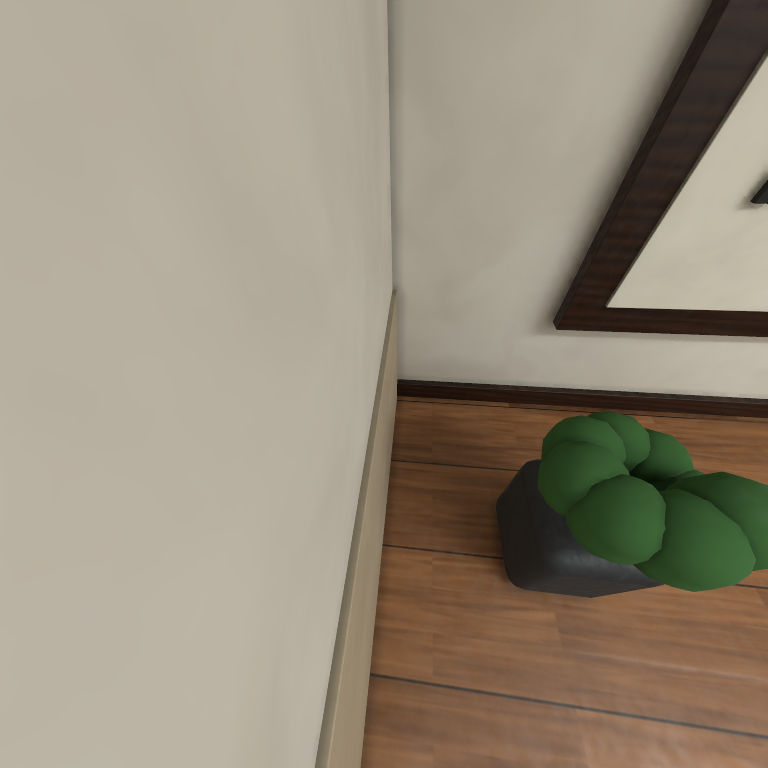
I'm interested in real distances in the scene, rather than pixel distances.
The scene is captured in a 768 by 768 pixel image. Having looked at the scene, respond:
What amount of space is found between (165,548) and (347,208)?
1.451 feet

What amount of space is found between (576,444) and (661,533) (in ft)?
0.70

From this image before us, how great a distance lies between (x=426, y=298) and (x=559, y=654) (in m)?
1.39

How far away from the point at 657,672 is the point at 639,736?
0.19 meters

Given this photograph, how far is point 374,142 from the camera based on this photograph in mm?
608

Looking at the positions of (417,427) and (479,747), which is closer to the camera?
(479,747)

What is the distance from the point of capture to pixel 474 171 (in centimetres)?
89.5

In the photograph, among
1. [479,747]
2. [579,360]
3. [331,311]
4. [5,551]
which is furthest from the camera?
[579,360]

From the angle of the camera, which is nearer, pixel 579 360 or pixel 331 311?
pixel 331 311

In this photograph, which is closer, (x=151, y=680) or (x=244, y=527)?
(x=151, y=680)

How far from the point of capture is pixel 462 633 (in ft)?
3.35

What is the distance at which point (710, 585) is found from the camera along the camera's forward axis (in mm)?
518

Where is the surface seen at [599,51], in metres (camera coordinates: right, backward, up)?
(0.524, -0.692, 0.808)

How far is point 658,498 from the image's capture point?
0.57m

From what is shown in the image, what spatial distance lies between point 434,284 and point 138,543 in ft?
4.01

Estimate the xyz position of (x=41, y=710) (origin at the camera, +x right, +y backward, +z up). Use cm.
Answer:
(-10.7, -8.9, -10.2)

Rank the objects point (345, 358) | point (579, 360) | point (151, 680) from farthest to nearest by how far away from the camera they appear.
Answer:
point (579, 360) > point (345, 358) > point (151, 680)

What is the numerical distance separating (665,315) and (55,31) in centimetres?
158.4

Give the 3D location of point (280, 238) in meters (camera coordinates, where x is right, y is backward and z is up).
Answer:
(-0.081, -0.223, 0.114)

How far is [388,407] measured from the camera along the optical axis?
3.696 feet

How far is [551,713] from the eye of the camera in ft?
2.92

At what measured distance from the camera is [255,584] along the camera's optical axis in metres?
0.21

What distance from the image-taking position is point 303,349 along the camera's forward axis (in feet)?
0.93
